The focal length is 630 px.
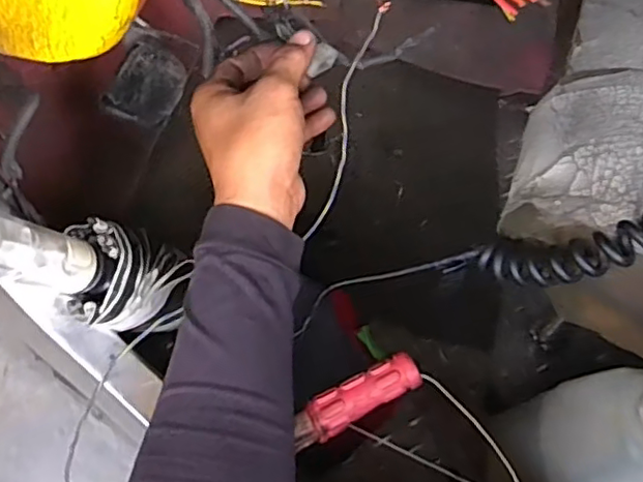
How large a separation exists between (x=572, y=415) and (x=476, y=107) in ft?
1.620

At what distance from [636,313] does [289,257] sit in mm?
201

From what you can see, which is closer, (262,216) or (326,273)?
(262,216)

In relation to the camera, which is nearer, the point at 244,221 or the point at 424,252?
the point at 244,221

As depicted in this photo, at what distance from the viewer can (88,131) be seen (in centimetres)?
69.6

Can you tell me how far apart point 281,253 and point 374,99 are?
1.574 ft

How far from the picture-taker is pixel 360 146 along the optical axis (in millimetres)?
750

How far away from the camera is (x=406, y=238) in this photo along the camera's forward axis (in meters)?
0.734

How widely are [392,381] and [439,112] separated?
21.20 inches

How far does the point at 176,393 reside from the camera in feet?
1.075

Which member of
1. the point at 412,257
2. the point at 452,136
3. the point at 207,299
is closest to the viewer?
the point at 207,299

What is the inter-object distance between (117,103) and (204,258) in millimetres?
243

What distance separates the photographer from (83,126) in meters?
0.693

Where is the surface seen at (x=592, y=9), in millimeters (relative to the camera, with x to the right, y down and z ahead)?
(198, -169, 451)

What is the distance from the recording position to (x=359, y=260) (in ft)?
2.360

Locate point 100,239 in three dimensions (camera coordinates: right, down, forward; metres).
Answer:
(-0.133, -0.001, 0.378)

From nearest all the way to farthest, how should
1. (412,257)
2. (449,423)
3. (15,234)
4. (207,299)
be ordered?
(15,234), (207,299), (449,423), (412,257)

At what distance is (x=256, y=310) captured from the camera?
339 millimetres

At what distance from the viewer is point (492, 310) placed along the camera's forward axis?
0.684m

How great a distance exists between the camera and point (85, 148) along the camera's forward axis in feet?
2.286

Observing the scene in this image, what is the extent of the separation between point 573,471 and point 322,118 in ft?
0.980

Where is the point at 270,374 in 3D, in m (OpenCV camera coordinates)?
(-0.027, 0.070, 0.339)
